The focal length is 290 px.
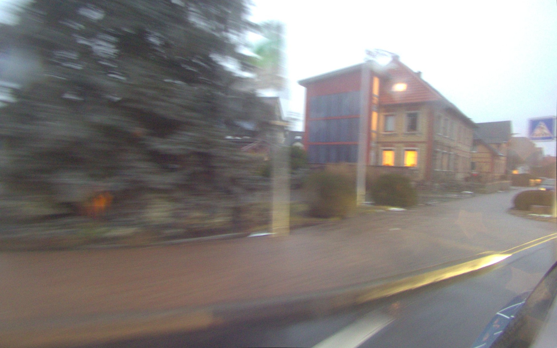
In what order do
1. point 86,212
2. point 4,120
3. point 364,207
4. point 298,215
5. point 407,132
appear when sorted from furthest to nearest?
point 407,132, point 364,207, point 298,215, point 86,212, point 4,120

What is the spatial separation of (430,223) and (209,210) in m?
5.79

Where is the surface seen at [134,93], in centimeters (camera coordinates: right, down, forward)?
(-287, -153, 591)

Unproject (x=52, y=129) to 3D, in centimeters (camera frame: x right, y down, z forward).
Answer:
(-400, -72, 519)

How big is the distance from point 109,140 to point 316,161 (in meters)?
22.2

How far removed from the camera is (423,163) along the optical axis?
23.7 meters

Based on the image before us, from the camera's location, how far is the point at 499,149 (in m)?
41.8

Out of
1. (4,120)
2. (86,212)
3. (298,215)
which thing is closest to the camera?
(4,120)

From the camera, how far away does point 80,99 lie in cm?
613

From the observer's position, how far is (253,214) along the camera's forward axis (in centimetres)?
819

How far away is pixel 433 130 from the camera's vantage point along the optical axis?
2325 centimetres

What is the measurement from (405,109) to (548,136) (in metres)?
15.2

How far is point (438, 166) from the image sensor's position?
2514cm

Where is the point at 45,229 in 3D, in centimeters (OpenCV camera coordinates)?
(-430, 105, 539)

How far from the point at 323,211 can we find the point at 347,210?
2.13 feet

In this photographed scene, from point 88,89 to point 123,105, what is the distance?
966 mm

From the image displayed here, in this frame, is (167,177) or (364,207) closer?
(167,177)

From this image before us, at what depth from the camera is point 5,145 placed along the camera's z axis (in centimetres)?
669

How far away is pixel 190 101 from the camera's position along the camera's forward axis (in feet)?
23.6

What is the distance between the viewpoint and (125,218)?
6203 millimetres

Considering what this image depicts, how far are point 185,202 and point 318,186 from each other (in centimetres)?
358

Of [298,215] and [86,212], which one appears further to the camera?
[298,215]

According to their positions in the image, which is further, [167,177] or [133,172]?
[167,177]
